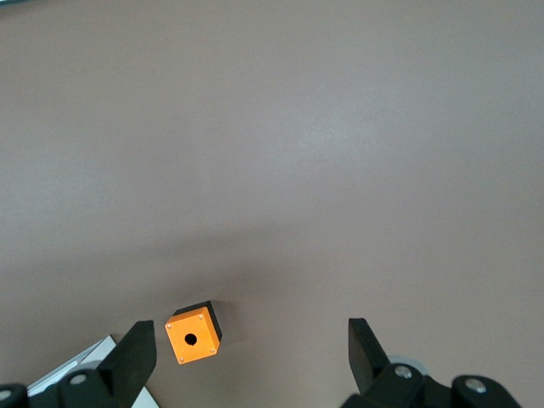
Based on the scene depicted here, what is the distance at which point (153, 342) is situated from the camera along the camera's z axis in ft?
0.53

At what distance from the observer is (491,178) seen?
59.1cm

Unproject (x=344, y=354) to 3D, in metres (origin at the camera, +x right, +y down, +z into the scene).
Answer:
(0.137, 0.287, 0.633)

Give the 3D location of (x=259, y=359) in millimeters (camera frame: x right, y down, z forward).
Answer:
(-28, 301, 638)

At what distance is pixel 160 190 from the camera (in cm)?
60.8

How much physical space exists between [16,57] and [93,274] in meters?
0.42

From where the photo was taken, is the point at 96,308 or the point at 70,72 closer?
the point at 70,72

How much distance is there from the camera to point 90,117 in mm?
597

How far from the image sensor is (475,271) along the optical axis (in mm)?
609

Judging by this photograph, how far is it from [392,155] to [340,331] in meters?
0.34

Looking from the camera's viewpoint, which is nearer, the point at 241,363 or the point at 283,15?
the point at 283,15

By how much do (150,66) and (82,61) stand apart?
12.6 centimetres

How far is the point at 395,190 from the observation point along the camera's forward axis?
59.8cm

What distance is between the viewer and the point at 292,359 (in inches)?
25.05

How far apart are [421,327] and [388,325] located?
0.208 feet

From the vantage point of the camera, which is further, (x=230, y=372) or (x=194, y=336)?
(x=230, y=372)

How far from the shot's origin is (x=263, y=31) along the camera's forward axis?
57.4cm
